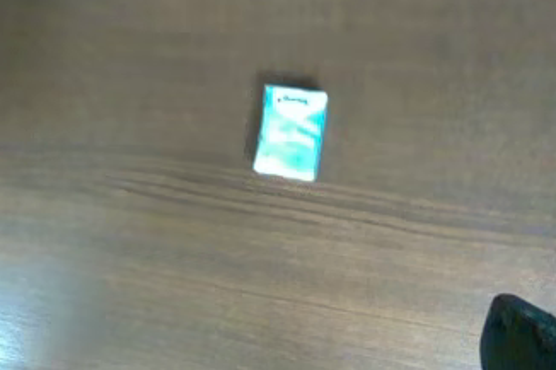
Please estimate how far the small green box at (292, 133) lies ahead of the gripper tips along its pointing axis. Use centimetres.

around 34.9 centimetres

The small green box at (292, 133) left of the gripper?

no

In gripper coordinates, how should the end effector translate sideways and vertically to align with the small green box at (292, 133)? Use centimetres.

6.7 centimetres to the right, then 13.4 centimetres down

